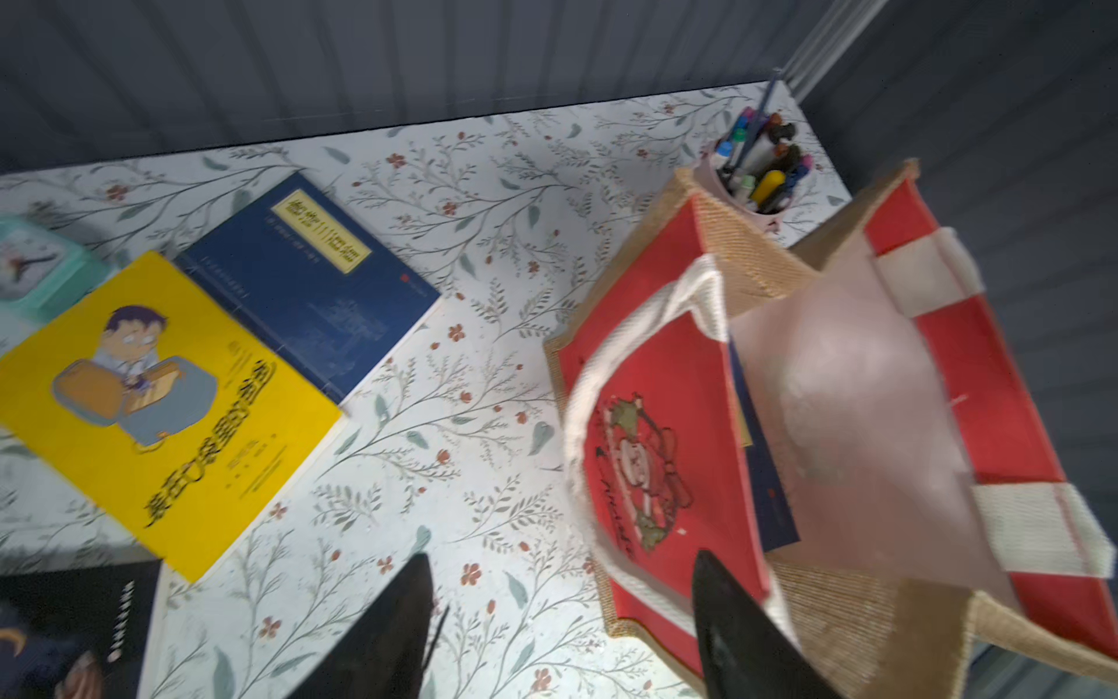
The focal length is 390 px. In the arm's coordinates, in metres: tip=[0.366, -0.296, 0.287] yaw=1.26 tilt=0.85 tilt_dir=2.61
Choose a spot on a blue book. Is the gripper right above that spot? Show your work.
Blue book: at (293, 265)
Spot straight below the gripper: (485, 525)
Gap right in the image ≈ -0.187 m
Gap up in the image ≈ 0.208 m
Image right, in the arm's axes = (cos(yaw), sin(yaw)) = (cos(1.26), sin(1.26)) = (0.306, 0.952)
Image up, in the arm's axes = (-sin(yaw), cos(yaw)) = (-0.952, 0.306)
Move = gap right × image right + gap up × image up = -0.187 × (0.306, 0.952) + 0.208 × (-0.952, 0.306) = (-0.255, -0.114) m
New position = tip + move = (0.366, -0.296) + (-0.255, -0.114) = (0.111, -0.410) m
Distance to move = √((-0.255)² + (-0.114)²) = 0.279 m
Lined up (within 0.02 m)? 0.279 ≥ 0.02, so no
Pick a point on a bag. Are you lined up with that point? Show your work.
Bag: at (952, 542)
Spot straight below the gripper: (485, 525)
Gap right in the image ≈ 0.234 m
Gap up in the image ≈ -0.005 m
Image right, in the arm's axes = (cos(yaw), sin(yaw)) = (cos(1.26), sin(1.26)) = (0.306, 0.952)
Image up, in the arm's axes = (-sin(yaw), cos(yaw)) = (-0.952, 0.306)
Move = gap right × image right + gap up × image up = 0.234 × (0.306, 0.952) + (-0.005) × (-0.952, 0.306) = (0.076, 0.221) m
New position = tip + move = (0.366, -0.296) + (0.076, 0.221) = (0.442, -0.075) m
Distance to move = √(0.076² + 0.221²) = 0.234 m
Lined up (within 0.02 m)? 0.234 ≥ 0.02, so no
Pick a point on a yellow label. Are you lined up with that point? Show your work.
Yellow label: at (300, 212)
Spot straight below the gripper: (485, 525)
Gap right in the image ≈ -0.190 m
Gap up in the image ≈ 0.261 m
Image right, in the arm's axes = (cos(yaw), sin(yaw)) = (cos(1.26), sin(1.26)) = (0.306, 0.952)
Image up, in the arm's axes = (-sin(yaw), cos(yaw)) = (-0.952, 0.306)
Move = gap right × image right + gap up × image up = -0.190 × (0.306, 0.952) + 0.261 × (-0.952, 0.306) = (-0.307, -0.101) m
New position = tip + move = (0.366, -0.296) + (-0.307, -0.101) = (0.059, -0.397) m
Distance to move = √((-0.307)² + (-0.101)²) = 0.323 m
Lined up (within 0.02 m)? 0.323 ≥ 0.02, so no
